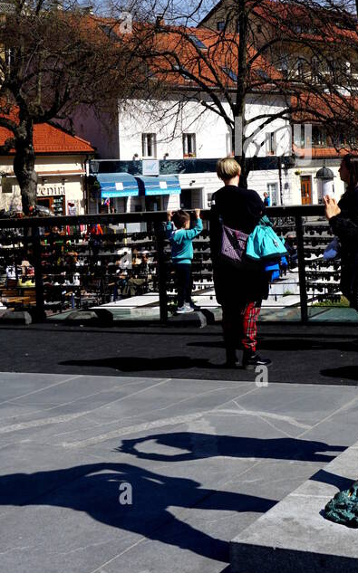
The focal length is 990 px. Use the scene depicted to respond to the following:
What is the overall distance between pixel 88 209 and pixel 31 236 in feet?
136

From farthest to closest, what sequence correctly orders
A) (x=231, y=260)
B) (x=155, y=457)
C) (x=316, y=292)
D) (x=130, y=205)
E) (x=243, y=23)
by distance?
(x=130, y=205), (x=243, y=23), (x=316, y=292), (x=231, y=260), (x=155, y=457)

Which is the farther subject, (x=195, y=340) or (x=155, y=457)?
(x=195, y=340)

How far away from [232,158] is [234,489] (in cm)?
459

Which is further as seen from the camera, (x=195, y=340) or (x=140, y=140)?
(x=140, y=140)

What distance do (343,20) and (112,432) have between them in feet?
52.5

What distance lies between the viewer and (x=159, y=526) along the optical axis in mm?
4869

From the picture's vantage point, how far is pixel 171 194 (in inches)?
2212

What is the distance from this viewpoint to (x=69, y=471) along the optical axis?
5968mm

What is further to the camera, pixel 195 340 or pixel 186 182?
pixel 186 182

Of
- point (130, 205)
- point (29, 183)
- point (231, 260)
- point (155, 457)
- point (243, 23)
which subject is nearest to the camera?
point (155, 457)

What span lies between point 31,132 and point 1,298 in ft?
86.9

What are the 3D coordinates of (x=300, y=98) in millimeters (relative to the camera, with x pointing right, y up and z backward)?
(2872, 4470, -23207)

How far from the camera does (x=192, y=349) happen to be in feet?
33.7

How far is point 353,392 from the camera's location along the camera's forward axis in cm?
759

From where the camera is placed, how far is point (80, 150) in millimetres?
54889

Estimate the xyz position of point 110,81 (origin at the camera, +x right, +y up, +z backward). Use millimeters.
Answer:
(-1682, 4966, -23982)

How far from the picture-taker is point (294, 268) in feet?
44.6

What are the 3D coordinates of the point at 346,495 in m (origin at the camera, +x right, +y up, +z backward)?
(0.61, -0.76, -3.68)

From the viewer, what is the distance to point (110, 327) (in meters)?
12.5

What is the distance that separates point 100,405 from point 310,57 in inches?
642

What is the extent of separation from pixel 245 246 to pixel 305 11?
44.8 ft

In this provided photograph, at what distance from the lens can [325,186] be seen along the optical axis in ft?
203
